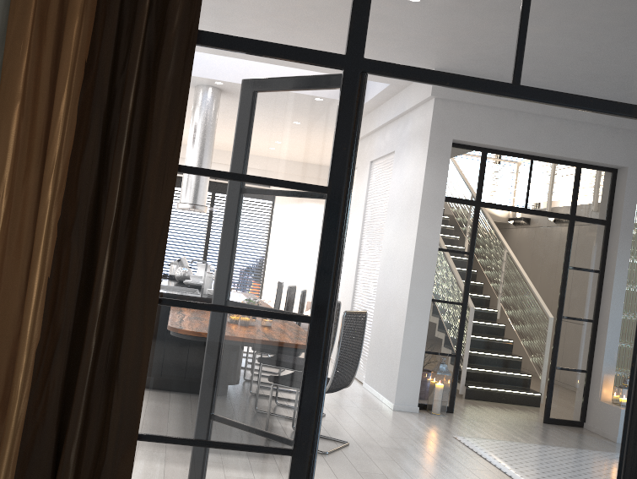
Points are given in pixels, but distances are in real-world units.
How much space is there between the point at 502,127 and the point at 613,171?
136 cm

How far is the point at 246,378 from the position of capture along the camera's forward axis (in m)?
2.89

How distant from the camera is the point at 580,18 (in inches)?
124

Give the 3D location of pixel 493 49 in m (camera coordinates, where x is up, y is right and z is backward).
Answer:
(0.77, 0.71, -3.08)

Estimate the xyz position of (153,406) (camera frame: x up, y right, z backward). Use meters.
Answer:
(-0.64, -0.63, -2.83)

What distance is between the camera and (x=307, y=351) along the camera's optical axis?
2926 millimetres

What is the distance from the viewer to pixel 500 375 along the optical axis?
29.7 feet

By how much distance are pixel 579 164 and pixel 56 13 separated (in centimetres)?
647

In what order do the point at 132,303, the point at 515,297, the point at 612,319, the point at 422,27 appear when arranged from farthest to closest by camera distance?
the point at 515,297
the point at 612,319
the point at 422,27
the point at 132,303

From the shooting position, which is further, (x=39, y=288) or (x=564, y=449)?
(x=564, y=449)

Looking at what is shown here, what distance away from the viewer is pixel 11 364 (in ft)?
8.02

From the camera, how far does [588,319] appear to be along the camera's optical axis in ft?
25.9

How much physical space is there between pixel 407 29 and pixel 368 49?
179 mm

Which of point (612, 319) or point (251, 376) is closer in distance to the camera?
point (251, 376)

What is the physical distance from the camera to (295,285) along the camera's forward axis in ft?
9.62

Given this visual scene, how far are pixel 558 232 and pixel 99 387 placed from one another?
10.5 m

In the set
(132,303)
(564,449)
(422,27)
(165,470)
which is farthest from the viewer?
(564,449)

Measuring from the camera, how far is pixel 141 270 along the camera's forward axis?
2443 mm

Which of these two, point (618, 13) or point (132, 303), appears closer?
point (132, 303)

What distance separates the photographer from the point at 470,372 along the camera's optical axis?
29.5 ft

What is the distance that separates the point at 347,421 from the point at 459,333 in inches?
69.1

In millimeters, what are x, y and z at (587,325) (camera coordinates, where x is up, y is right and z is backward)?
(-892, 2779, -7900)

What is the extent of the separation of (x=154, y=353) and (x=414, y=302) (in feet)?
15.7
